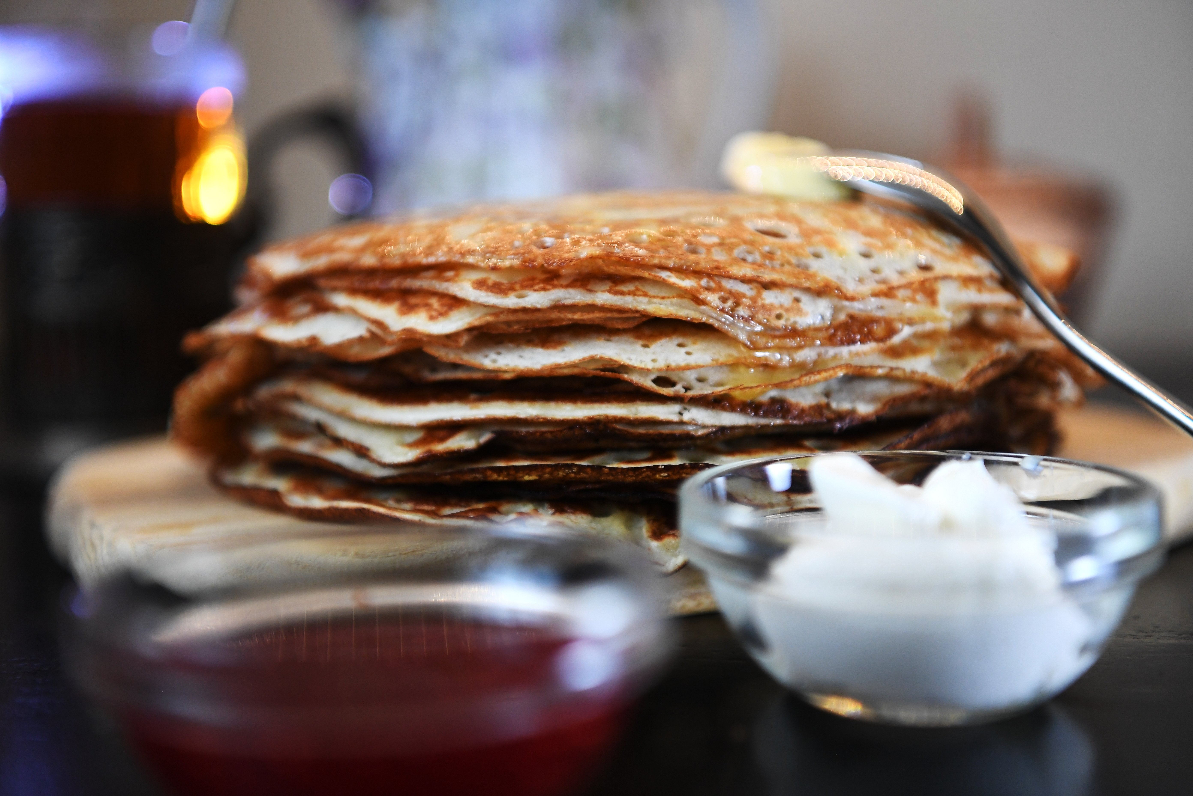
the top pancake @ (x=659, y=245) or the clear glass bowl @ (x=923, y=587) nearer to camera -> the clear glass bowl
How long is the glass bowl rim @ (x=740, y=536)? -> 0.087 m
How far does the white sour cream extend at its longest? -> 0.069 m
